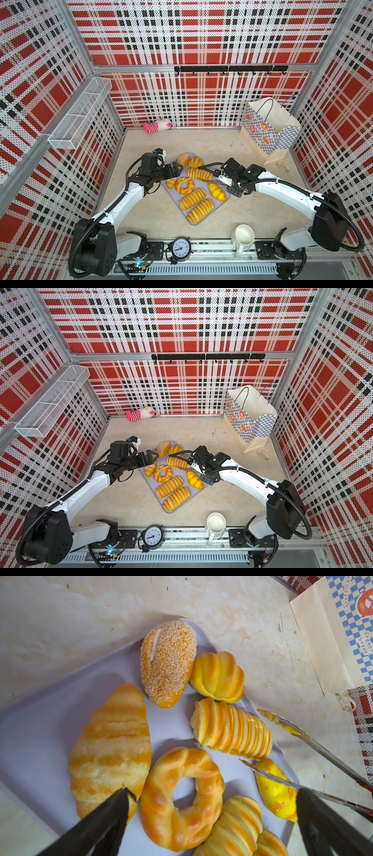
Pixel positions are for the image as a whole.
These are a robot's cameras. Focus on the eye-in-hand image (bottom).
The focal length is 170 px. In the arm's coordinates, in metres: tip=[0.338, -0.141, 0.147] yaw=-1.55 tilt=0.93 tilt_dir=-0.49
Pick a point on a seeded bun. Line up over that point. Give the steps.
Seeded bun: at (167, 662)
Where the gripper would land: (151, 780)
Gap right in the image: about -0.002 m
Gap up in the image: about 0.118 m
Image right, in the arm's axes = (cos(yaw), sin(yaw)) = (cos(-1.55), sin(-1.55)) = (0.021, -1.000)
Image up, in the arm's axes = (-sin(yaw), cos(yaw)) = (1.000, 0.021)
Move = gap right * image right + gap up * image up = -0.002 * (0.021, -1.000) + 0.118 * (1.000, 0.021) = (0.118, 0.004) m
New position = tip + move = (0.338, -0.141) + (0.118, 0.004) = (0.456, -0.137) m
Length of the move = sqrt(0.118^2 + 0.004^2) = 0.118 m
Lined up to begin with (within 0.02 m)? 0.118 >= 0.02, so no
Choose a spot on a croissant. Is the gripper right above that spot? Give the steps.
Croissant: at (111, 748)
Where the gripper would land: (151, 780)
Gap right in the image: about -0.043 m
Gap up in the image: about 0.029 m
Image right, in the arm's axes = (cos(yaw), sin(yaw)) = (cos(-1.55), sin(-1.55)) = (0.021, -1.000)
Image up, in the arm's axes = (-sin(yaw), cos(yaw)) = (1.000, 0.021)
Move = gap right * image right + gap up * image up = -0.043 * (0.021, -1.000) + 0.029 * (1.000, 0.021) = (0.028, 0.044) m
New position = tip + move = (0.338, -0.141) + (0.028, 0.044) = (0.366, -0.097) m
Length of the move = sqrt(0.028^2 + 0.044^2) = 0.052 m
Lined up (within 0.02 m)? 0.052 >= 0.02, so no
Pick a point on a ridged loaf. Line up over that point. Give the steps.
Ridged loaf: at (231, 729)
Where the gripper would land: (151, 780)
Gap right in the image: about 0.098 m
Gap up in the image: about 0.057 m
Image right, in the arm's axes = (cos(yaw), sin(yaw)) = (cos(-1.55), sin(-1.55)) = (0.021, -1.000)
Image up, in the arm's axes = (-sin(yaw), cos(yaw)) = (1.000, 0.021)
Move = gap right * image right + gap up * image up = 0.098 * (0.021, -1.000) + 0.057 * (1.000, 0.021) = (0.059, -0.097) m
New position = tip + move = (0.338, -0.141) + (0.059, -0.097) = (0.397, -0.238) m
Length of the move = sqrt(0.059^2 + (-0.097)^2) = 0.114 m
Lined up to begin with (within 0.02 m)? 0.114 >= 0.02, so no
